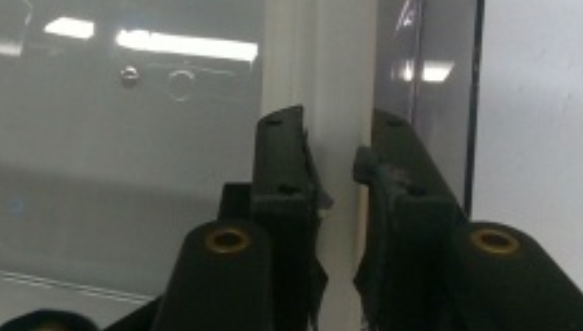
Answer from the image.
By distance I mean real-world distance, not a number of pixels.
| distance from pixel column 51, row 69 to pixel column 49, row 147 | 33mm |
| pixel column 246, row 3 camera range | 221mm |
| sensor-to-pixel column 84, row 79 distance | 223mm |
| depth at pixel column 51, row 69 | 225mm |
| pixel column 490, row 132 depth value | 207mm |
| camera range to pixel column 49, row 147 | 220mm |
